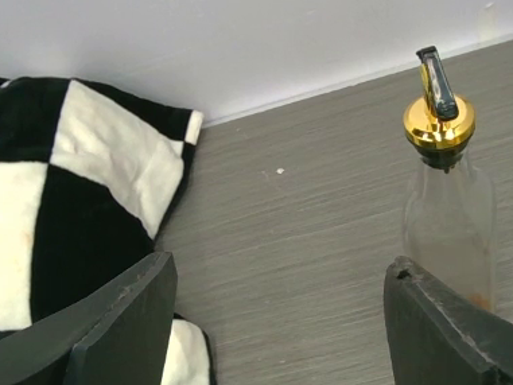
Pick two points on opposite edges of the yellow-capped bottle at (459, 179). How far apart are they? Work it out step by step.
True size ≈ 4.3 cm
Edge pixels: (416, 179), (489, 179)
Size in pixels = 489 − 416 = 73 px
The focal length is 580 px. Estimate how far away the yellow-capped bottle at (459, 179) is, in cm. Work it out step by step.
Distance = focal length × true size / size in pixels = 580 × 4.3 / 73 = 34.2 cm
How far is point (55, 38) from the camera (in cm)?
65.3
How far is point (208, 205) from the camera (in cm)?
65.4
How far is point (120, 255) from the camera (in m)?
0.526
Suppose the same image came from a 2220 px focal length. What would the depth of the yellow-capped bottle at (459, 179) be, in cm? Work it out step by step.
Distance = focal length × true size / size in pixels = 2220 × 4.3 / 73 = 130.8 cm
